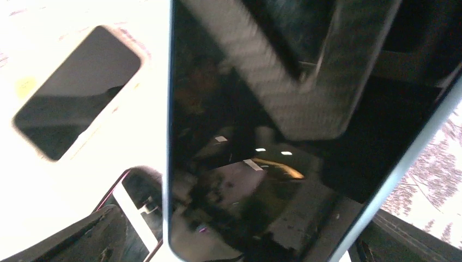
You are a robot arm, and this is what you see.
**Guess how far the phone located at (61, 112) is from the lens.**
24.6 centimeters

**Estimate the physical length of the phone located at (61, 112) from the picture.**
14.9 centimeters

